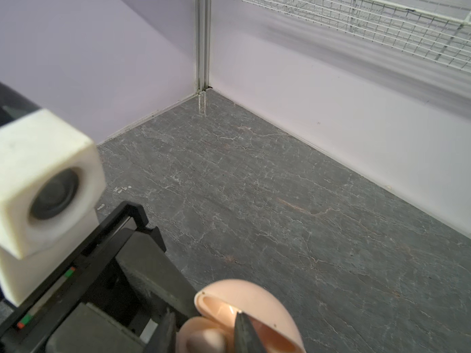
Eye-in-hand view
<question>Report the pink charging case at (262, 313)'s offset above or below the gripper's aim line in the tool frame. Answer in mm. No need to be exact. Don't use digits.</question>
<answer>up: seven millimetres</answer>
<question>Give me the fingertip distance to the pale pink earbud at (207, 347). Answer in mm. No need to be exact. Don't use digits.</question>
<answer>eight millimetres</answer>
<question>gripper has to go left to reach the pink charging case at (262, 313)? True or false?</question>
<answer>false</answer>
